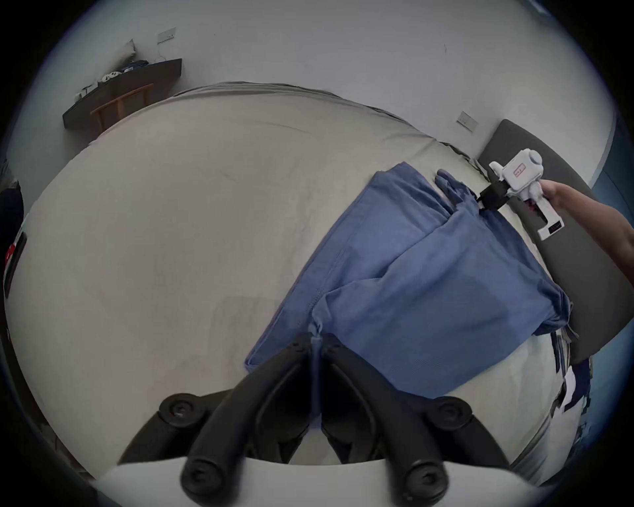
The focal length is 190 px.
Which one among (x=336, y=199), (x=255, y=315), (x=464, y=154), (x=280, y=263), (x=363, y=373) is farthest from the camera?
(x=464, y=154)

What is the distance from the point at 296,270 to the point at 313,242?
3.7 cm

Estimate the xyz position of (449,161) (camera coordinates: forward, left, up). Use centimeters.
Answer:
(62.6, -58.4, 41.0)

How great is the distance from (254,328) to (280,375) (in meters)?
0.066

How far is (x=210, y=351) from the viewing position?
10.7 centimetres

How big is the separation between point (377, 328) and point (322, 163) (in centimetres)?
24.9

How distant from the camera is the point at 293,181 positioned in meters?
0.232

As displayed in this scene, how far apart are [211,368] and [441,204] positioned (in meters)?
0.414

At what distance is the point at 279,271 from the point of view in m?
0.157

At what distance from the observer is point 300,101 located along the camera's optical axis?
561mm

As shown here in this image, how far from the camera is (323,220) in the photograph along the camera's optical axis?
20.4 centimetres

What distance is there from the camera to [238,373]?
4.12 inches

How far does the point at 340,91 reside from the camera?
84.5 centimetres

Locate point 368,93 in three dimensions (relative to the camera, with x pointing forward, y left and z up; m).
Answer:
(0.834, -0.308, 0.970)

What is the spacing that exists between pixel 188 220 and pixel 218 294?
9.0 cm

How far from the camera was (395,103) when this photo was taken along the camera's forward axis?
85.5 cm

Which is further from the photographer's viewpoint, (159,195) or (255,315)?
(159,195)

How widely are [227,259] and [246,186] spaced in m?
0.104

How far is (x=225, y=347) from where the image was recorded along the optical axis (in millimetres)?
112

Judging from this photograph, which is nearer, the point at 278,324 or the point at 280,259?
the point at 278,324

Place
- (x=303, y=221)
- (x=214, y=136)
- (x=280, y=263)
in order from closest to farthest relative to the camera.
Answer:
(x=280, y=263) → (x=303, y=221) → (x=214, y=136)

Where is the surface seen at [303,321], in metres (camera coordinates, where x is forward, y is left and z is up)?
(0.138, 0.011, -0.052)

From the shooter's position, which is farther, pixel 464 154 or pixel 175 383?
pixel 464 154
